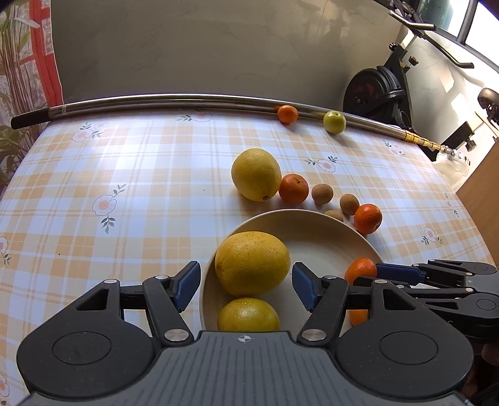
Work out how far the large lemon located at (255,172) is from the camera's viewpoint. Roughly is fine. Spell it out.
twenty-four centimetres

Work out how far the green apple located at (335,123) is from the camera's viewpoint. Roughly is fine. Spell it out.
forty centimetres

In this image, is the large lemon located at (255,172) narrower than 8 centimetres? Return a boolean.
true

